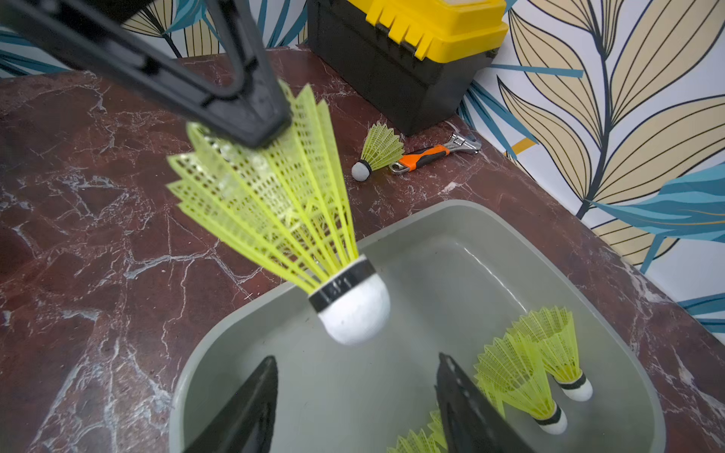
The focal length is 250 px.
Judging by depth only, is the spot at pixel x=144, y=438 nearer to the viewer than the spot at pixel x=640, y=319? Yes or no? Answer: yes
Which is the closer of the two, the spot at pixel x=526, y=19 or the spot at pixel x=121, y=409? Tell me briefly. Answer: The spot at pixel x=121, y=409 is the nearer one.
what is distance of the spot at pixel x=158, y=439 to the camera
Tell me briefly. Answer: Looks like 19.9cm.
